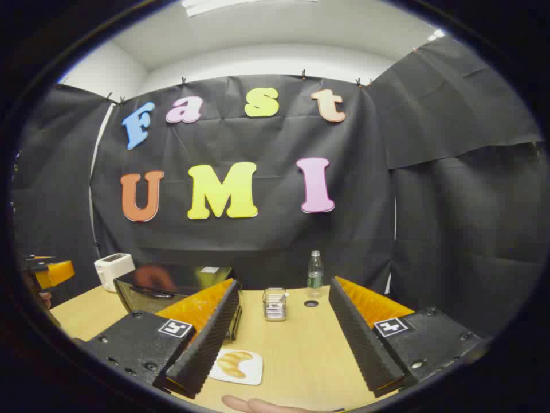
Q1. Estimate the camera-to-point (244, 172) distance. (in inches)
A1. 37 in

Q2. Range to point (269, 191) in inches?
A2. 36 in

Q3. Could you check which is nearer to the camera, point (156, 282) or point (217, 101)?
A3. point (156, 282)

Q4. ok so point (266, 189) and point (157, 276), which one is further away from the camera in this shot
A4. point (266, 189)

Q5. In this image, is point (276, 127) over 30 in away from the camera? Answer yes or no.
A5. yes

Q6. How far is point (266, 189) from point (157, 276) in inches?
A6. 26 in

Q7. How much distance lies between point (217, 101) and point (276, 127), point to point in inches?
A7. 18 in

